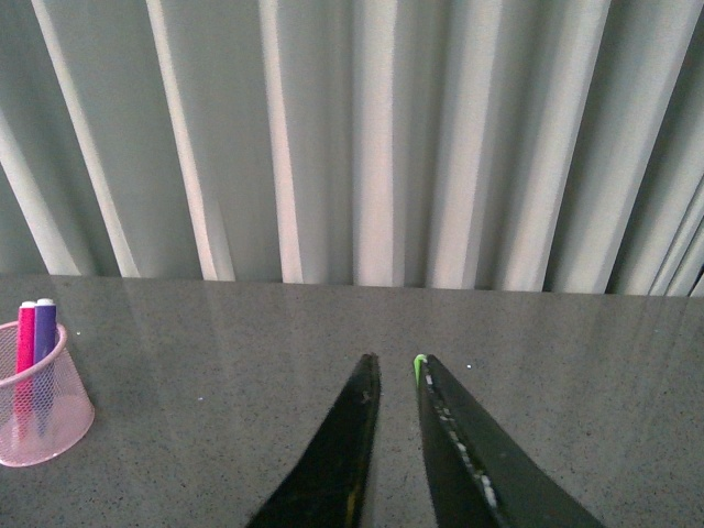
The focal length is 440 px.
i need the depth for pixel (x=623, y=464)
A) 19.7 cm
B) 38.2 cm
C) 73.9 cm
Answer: B
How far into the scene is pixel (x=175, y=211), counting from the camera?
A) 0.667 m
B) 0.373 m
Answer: A
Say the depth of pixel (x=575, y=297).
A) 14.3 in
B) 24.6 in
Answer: B
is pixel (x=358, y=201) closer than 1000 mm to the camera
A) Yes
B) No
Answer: A
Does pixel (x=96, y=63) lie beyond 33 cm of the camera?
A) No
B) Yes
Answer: B
